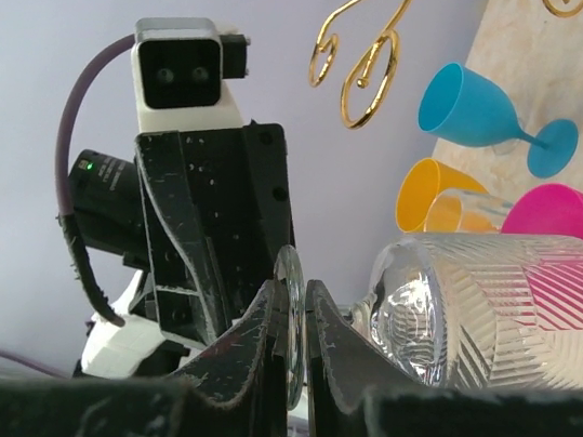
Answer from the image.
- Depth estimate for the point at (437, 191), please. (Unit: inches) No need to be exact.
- 18 in
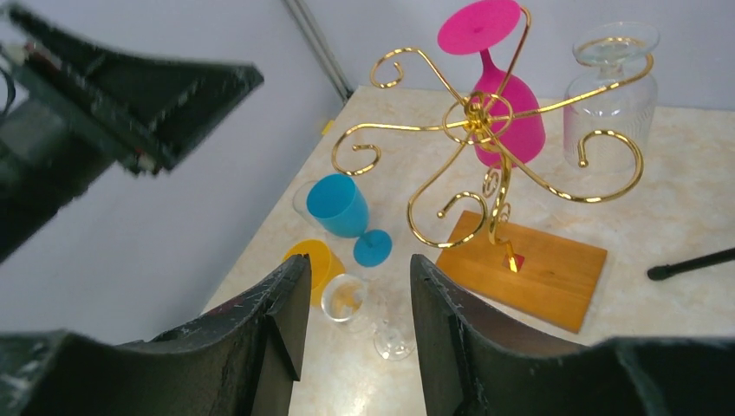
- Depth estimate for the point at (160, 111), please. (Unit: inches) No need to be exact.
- 9 in
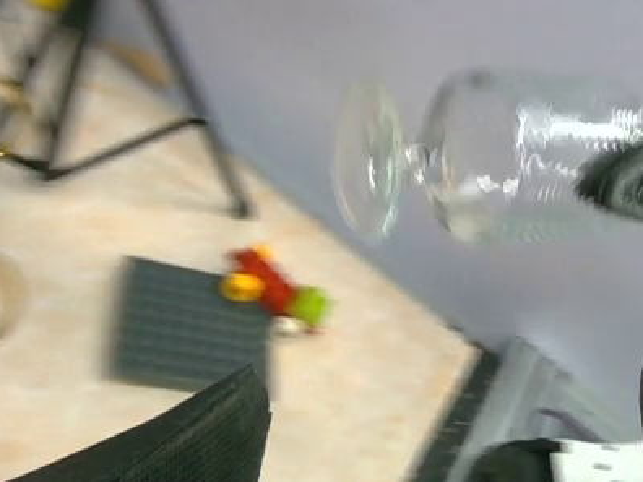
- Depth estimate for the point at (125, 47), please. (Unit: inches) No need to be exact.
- 38 in
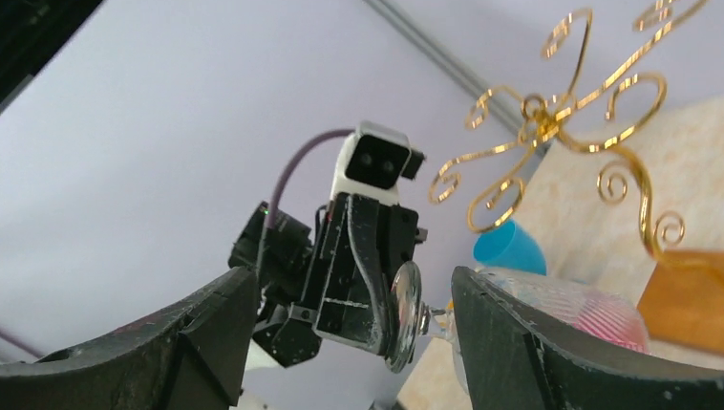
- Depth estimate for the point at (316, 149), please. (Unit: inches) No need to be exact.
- 35 in
